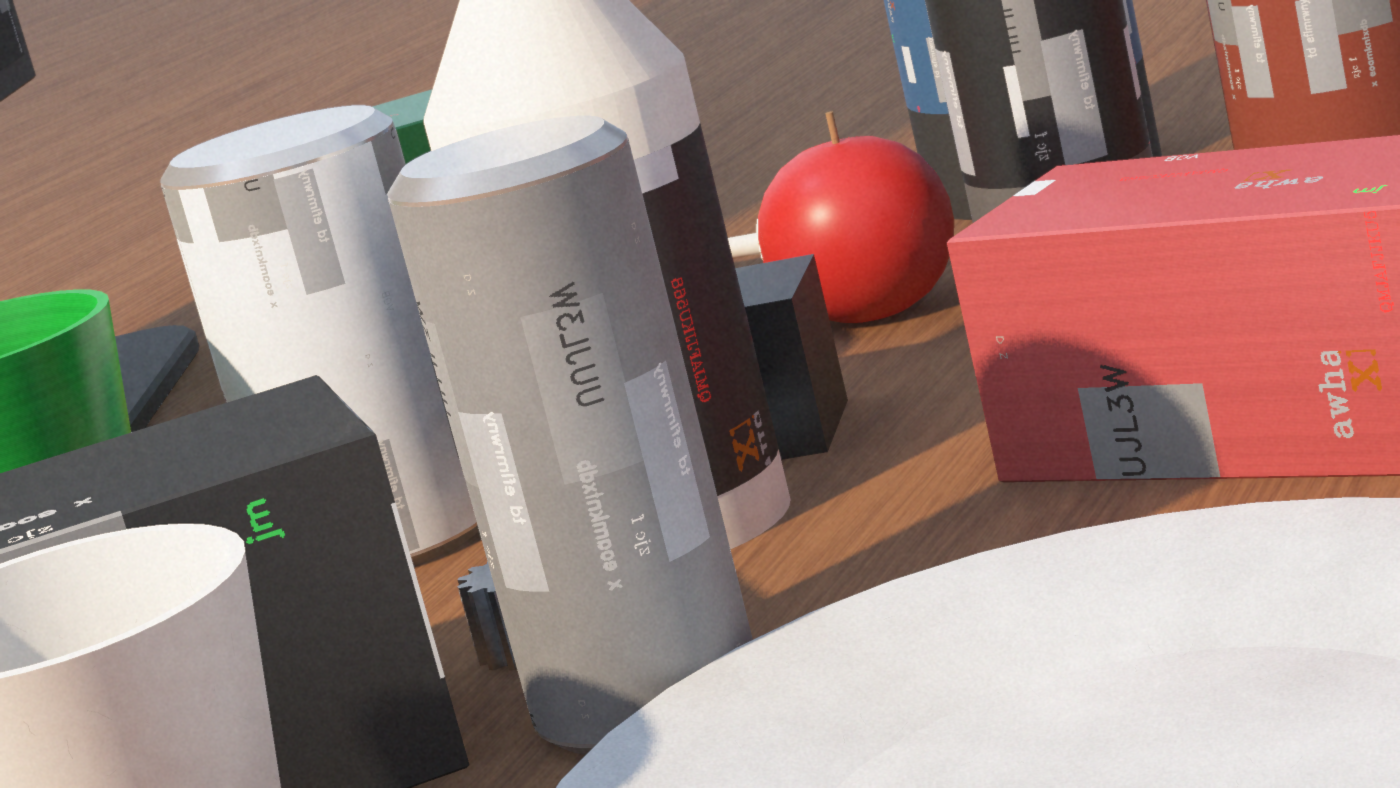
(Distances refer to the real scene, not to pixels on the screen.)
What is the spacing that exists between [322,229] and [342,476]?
0.154 m

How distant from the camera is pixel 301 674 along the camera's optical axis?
60.0 centimetres

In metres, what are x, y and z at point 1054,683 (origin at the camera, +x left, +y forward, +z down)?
(-0.074, 0.576, 0.061)

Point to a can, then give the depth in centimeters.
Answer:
[571,417], 57.7 centimeters

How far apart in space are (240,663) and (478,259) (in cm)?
10.4

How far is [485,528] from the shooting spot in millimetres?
599

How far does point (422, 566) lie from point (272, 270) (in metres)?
0.093

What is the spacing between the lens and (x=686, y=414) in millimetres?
596

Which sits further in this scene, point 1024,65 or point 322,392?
point 1024,65

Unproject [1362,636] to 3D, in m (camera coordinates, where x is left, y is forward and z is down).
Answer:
(-0.135, 0.558, 0.049)

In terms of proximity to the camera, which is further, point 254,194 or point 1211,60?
point 1211,60

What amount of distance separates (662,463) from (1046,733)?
0.101m

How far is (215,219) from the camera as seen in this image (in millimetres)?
735

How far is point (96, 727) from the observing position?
1.614ft

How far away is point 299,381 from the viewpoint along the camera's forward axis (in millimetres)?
653

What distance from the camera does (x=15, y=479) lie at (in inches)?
24.72

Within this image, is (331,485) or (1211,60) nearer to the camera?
(331,485)

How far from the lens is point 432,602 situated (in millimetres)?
732
